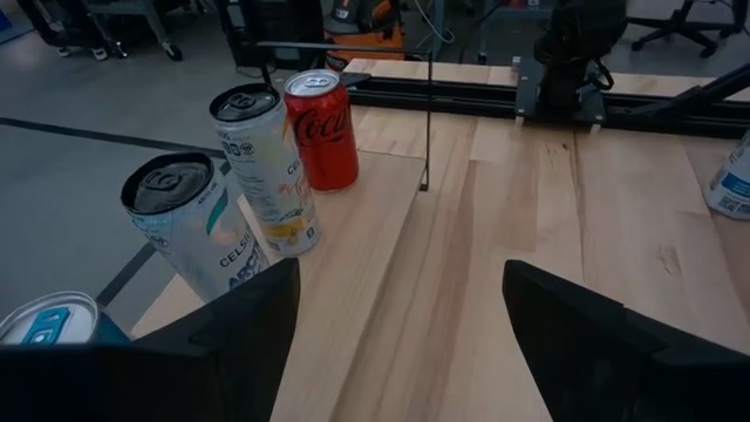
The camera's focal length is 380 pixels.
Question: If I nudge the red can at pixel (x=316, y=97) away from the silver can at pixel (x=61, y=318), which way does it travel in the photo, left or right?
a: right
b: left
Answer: a

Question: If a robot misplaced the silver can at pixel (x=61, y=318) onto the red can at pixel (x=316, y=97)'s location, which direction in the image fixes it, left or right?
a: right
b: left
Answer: b

